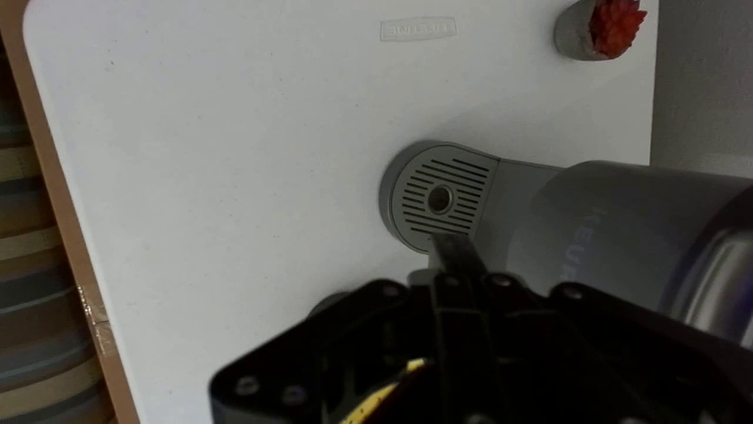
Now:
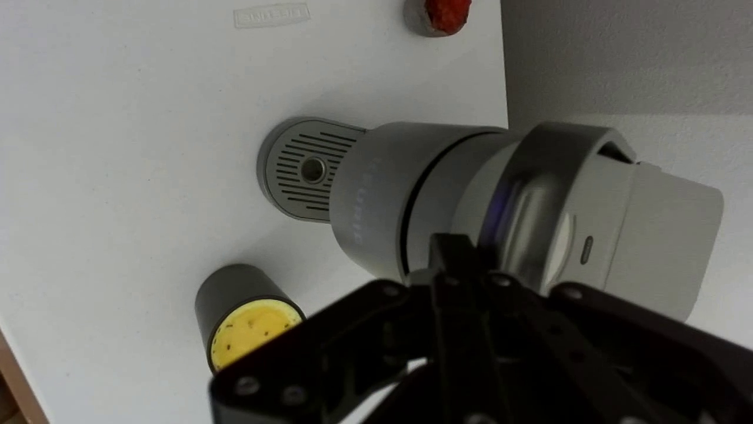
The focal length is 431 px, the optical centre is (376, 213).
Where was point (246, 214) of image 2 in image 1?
[363, 239]
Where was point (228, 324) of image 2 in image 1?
hidden
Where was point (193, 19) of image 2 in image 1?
[338, 30]
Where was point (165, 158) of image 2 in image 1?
[292, 174]
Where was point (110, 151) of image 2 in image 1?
[240, 164]
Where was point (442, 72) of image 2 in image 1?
[586, 99]
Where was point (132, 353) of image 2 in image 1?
hidden
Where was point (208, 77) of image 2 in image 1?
[345, 92]
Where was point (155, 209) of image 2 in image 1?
[275, 228]
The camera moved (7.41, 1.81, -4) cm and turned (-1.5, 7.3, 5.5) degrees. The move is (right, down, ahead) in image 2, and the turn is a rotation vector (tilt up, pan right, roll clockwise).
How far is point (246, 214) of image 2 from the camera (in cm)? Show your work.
In image 1: (363, 239)
Lens distortion: small
Corrected for the turn = (363, 239) rotated by (1.5, -7.3, -5.5) degrees = (310, 232)
Parallax in x = 310 - 246 = 64 px
Pixels from centre = 310 - 376 = -66 px
Depth = (focal length · move right - pixels from centre · move ahead) / parallax = (431 · 7.41 - (-66) · (-4)) / 64 = (3193.71 - 264) / 64 = 2929.71 / 64 = 45.8 cm
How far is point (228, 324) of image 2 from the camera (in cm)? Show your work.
In image 1: hidden, so can't triangulate
Estimated depth ≈ 37.6 cm
